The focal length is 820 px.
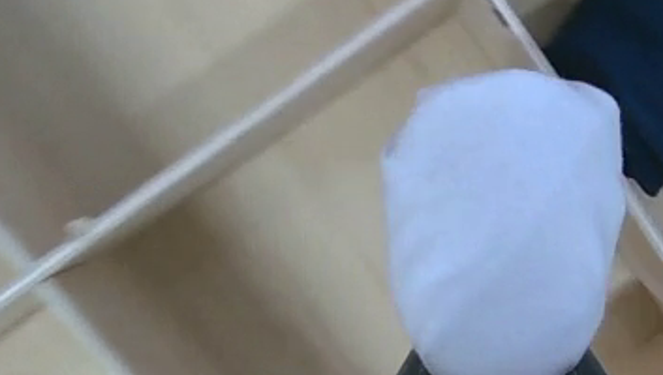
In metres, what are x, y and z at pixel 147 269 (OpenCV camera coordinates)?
(-0.046, 0.022, 0.224)

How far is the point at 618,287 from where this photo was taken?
0.21 metres

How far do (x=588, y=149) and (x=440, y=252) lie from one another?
0.081 ft

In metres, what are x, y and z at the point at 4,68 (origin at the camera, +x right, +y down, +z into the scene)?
(-0.077, -0.028, 0.223)

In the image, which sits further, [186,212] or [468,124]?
[186,212]

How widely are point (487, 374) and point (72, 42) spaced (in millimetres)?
153

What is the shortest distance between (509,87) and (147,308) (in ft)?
0.45

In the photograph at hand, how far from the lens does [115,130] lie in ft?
0.73

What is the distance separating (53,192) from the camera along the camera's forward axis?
0.720 ft

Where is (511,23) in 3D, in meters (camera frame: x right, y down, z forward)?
(0.037, -0.033, 0.166)

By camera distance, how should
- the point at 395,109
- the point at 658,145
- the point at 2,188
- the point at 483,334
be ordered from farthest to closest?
1. the point at 395,109
2. the point at 2,188
3. the point at 658,145
4. the point at 483,334

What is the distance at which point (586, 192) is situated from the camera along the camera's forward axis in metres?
0.11

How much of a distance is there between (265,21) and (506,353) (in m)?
0.13

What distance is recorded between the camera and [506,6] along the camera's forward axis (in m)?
0.17

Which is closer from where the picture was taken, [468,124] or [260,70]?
[468,124]

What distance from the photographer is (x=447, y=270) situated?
10.8cm

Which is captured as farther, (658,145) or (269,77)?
(269,77)

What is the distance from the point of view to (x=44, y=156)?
223 mm

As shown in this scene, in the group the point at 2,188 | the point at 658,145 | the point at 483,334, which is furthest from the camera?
the point at 2,188

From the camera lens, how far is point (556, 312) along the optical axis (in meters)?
0.11

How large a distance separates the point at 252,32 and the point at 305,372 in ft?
0.29

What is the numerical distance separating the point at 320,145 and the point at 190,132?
32 mm

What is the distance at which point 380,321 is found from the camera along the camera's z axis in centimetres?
22.1
